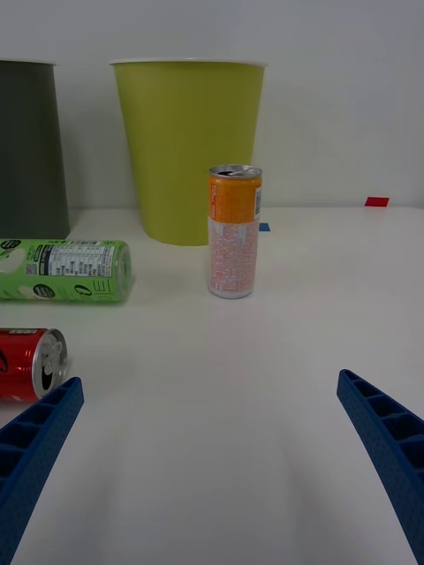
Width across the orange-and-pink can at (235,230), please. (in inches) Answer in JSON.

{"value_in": 2.0}

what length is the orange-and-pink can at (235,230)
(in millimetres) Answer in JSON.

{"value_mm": 139}

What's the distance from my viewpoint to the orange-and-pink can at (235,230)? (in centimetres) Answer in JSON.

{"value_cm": 33.9}

